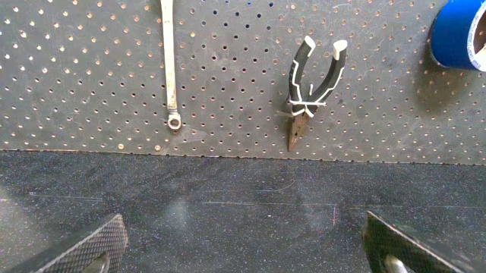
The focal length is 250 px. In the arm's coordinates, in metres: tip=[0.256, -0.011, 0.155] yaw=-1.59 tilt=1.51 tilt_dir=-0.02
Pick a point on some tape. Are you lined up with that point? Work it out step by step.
Tape: pixel (459, 34)
Going straight down, the gripper lands: below the image
Offset right in the image ≈ 0.230 m
Offset up in the image ≈ 0.249 m
Image right, in the arm's axes = (cos(yaw), sin(yaw)) = (cos(-1.59), sin(-1.59)) = (-0.019, -1.000)
Image up, in the arm's axes = (-sin(yaw), cos(yaw)) = (1.000, -0.019)
Move = offset right × image right + offset up × image up = 0.230 × (-0.019, -1.000) + 0.249 × (1.000, -0.019) = (0.245, -0.235) m
Goal = tip + move = (0.256, -0.011) + (0.245, -0.235) = (0.501, -0.246) m
Length of the move = √(0.245² + (-0.235)²) = 0.339 m
Lined up (within 0.02 m)? 0.339 ≥ 0.02, so no
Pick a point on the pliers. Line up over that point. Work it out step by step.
Pliers: pixel (296, 82)
Going straight down, the gripper lands: below the image
Offset right in the image ≈ 0.054 m
Offset up in the image ≈ 0.217 m
Image right, in the arm's axes = (cos(yaw), sin(yaw)) = (cos(-1.59), sin(-1.59)) = (-0.019, -1.000)
Image up, in the arm's axes = (-sin(yaw), cos(yaw)) = (1.000, -0.019)
Move = offset right × image right + offset up × image up = 0.054 × (-0.019, -1.000) + 0.217 × (1.000, -0.019) = (0.216, -0.058) m
Goal = tip + move = (0.256, -0.011) + (0.216, -0.058) = (0.472, -0.069) m
Length of the move = √(0.216² + (-0.058)²) = 0.224 m
Lined up before the move (within 0.02 m)? 0.224 ≥ 0.02, so no
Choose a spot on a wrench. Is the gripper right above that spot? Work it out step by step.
Wrench: pixel (170, 64)
Going straight down, the gripper lands: below the image
Offset right in the image ≈ -0.102 m
Offset up in the image ≈ 0.241 m
Image right, in the arm's axes = (cos(yaw), sin(yaw)) = (cos(-1.59), sin(-1.59)) = (-0.019, -1.000)
Image up, in the arm's axes = (-sin(yaw), cos(yaw)) = (1.000, -0.019)
Move = offset right × image right + offset up × image up = -0.102 × (-0.019, -1.000) + 0.241 × (1.000, -0.019) = (0.243, 0.097) m
Goal = tip + move = (0.256, -0.011) + (0.243, 0.097) = (0.499, 0.086) m
Length of the move = √(0.243² + 0.097²) = 0.262 m
Lined up (within 0.02 m)? 0.262 ≥ 0.02, so no
